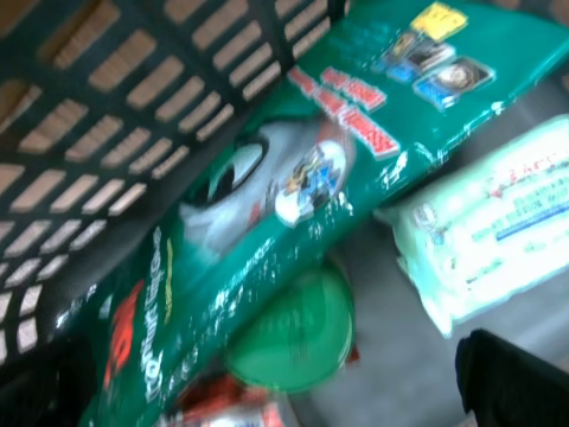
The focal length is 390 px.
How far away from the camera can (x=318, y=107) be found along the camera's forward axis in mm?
168

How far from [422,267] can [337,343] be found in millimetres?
79

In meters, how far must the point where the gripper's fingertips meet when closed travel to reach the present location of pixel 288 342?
0.08

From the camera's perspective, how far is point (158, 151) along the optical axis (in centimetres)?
20.9

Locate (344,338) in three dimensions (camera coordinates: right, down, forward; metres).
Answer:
(0.026, 0.053, 0.165)

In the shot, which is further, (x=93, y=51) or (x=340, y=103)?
(x=340, y=103)

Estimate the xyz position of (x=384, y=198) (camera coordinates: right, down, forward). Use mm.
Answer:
(31, -5, 120)

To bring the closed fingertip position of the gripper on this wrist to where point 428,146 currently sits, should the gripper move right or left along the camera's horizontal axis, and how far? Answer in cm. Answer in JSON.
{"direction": "right", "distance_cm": 4.4}

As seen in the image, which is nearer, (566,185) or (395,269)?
(566,185)

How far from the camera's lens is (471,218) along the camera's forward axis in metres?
0.21

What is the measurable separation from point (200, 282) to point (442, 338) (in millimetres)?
161

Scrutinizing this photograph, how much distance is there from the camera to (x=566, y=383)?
0.217 feet

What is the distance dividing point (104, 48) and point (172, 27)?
0.084ft

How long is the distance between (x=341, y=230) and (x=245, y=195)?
64 millimetres

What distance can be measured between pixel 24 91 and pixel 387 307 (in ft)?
0.71

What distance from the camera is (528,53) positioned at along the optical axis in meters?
0.11

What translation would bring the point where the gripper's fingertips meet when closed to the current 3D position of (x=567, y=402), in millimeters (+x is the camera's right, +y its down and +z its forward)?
(49, -2, -31)

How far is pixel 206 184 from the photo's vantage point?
21.5cm

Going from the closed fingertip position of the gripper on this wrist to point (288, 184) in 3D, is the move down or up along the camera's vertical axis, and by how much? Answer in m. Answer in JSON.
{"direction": "up", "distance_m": 0.045}

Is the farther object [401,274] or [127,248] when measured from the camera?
[127,248]

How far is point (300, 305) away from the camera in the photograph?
16.8 centimetres

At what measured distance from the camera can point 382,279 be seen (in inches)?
9.54

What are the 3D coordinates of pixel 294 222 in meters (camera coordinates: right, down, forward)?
(0.004, 0.003, 0.138)

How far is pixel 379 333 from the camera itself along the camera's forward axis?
245 millimetres

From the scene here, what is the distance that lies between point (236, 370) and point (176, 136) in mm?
123

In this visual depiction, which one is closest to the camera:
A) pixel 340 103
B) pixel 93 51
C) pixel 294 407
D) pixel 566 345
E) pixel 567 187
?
pixel 93 51

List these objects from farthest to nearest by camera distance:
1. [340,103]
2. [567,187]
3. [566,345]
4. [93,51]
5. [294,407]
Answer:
1. [294,407]
2. [566,345]
3. [567,187]
4. [340,103]
5. [93,51]
